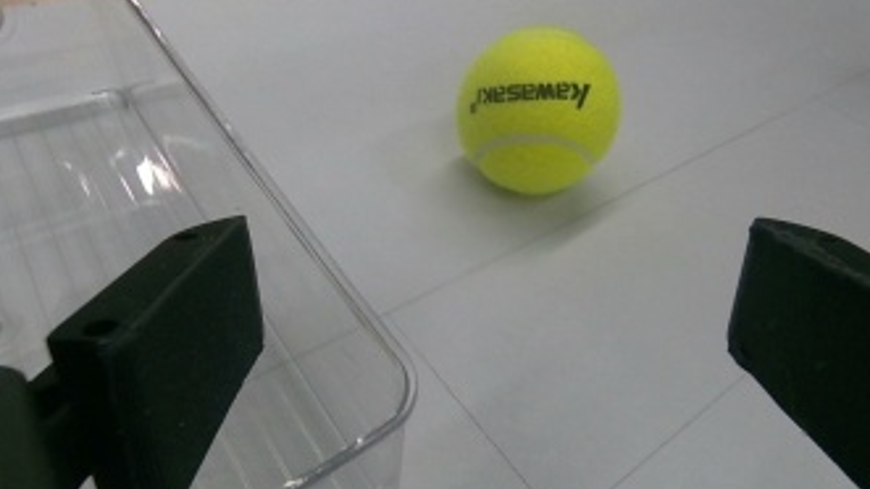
A gripper closing on the tennis ball needs an opening of about 0.062 m.
The tennis ball sits 0.208 m from the camera.
